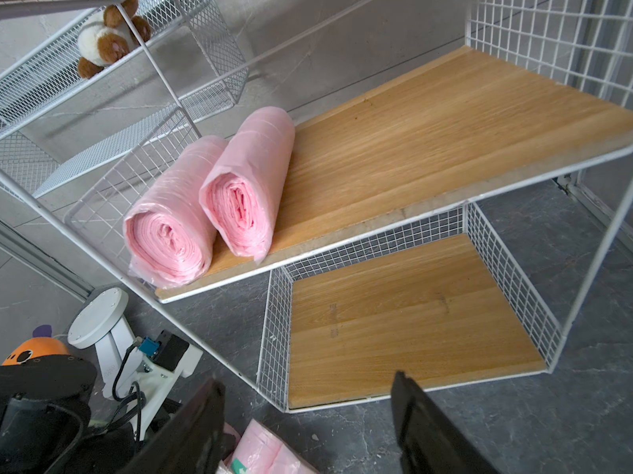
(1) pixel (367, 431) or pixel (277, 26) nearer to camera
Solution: pixel (367, 431)
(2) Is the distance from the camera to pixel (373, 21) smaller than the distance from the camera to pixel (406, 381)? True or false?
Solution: false
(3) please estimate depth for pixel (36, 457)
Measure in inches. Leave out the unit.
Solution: 7.4
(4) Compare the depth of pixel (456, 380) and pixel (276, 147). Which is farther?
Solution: pixel (456, 380)
